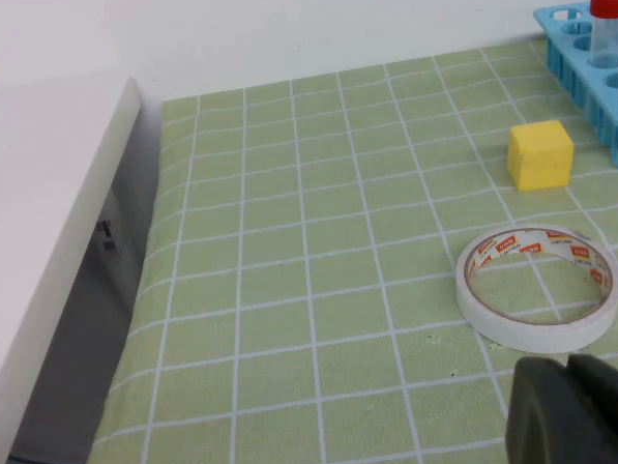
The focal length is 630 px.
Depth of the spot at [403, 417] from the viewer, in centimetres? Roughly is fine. 36
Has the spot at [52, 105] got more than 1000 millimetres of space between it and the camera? no
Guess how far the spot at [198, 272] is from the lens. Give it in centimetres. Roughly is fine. 49
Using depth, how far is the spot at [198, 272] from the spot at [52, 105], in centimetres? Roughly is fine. 29
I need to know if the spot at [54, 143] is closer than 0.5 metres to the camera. no
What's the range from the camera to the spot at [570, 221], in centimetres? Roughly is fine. 47
